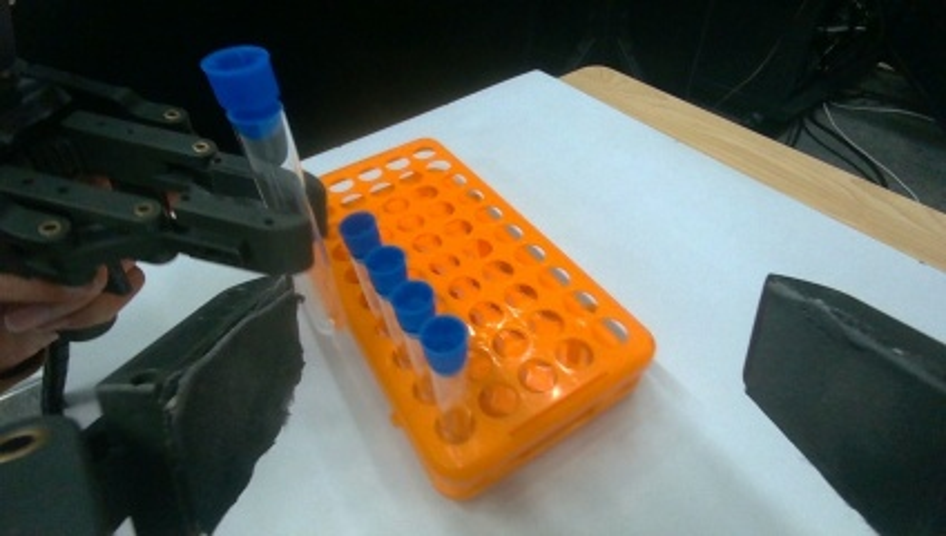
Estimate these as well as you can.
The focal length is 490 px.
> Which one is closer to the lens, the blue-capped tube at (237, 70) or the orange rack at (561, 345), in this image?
blue-capped tube
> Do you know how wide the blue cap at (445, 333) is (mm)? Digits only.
15
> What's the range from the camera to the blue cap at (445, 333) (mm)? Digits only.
163
